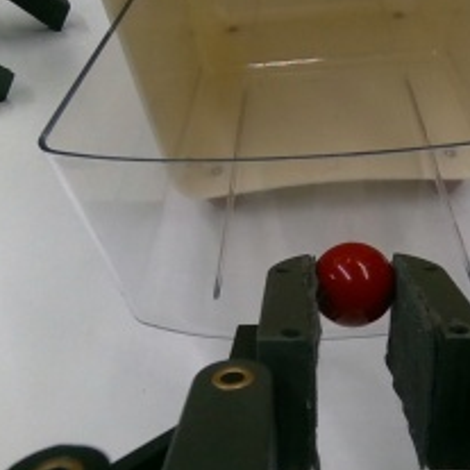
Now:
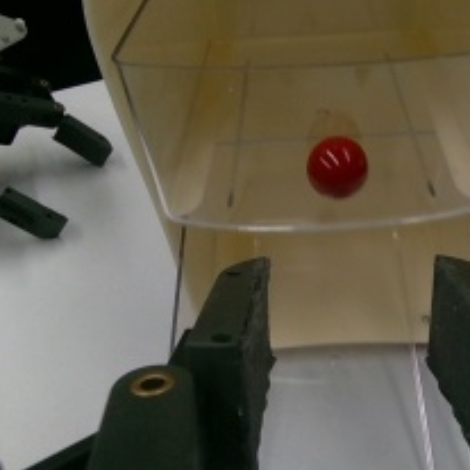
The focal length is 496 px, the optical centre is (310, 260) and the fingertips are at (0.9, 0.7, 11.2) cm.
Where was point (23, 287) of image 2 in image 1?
out of view
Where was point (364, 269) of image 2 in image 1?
[370, 106]
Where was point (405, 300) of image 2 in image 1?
[422, 133]
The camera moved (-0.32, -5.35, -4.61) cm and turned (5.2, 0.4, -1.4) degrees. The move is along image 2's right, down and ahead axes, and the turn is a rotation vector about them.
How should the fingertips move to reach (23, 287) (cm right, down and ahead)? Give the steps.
Same point in image 1: out of view, so can't triangulate
Estimated depth: about 29.9 cm
Right of the camera = (x - centre x) * depth / focal length = (23 - 310) * 29.9 / 496 = -17.3 cm
Down from the camera = (y - centre y) * depth / focal length = (287 - 260) * 29.9 / 496 = 1.6 cm
From the fingertips = (right, down, depth) - fingertips = (-17.3, 1.6, 29.9) - (0.9, 0.7, 11.2) = (-18.2, 0.9, 18.7) cm
Between the fingers? no
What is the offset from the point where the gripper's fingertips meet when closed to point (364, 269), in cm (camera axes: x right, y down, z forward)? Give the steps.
Same point in image 1: (370, 106)
Lens distortion: small
Without the rotation = (370, 106) rotated by (-5.2, -0.4, 1.4) degrees = (368, 156)
Disparity in y = 156 - 269 = -113 px
Pixels from centre = 156 - 260 = -104 px
Depth = (focal length * move down - pixels from centre * move ahead) / disparity = (496 * (-5.35) - (-104) * (-4.61)) / (-113) = (-2653.6 - 479.44) / (-113) = -3133.04 / (-113) = 27.7 cm
Right of the camera = (x - centre x) * depth / focal length = (364 - 310) * 27.7 / 496 = 3.0 cm
Down from the camera = (y - centre y) * depth / focal length = (269 - 260) * 27.7 / 496 = 0.5 cm
From the fingertips = (right, down, depth) - fingertips = (3.0, 0.5, 27.7) - (0.9, 0.7, 11.2) = (2.1, -0.2, 16.5) cm
Between the fingers? no
